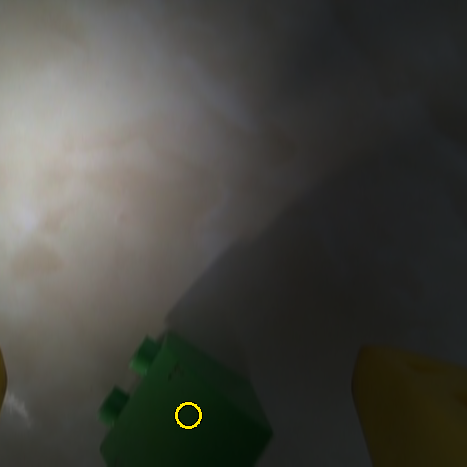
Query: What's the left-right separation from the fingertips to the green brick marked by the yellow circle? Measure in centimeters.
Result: Right by 0.2 cm.
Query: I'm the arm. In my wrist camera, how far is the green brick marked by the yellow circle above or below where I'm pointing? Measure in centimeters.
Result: Down by 1.1 cm.
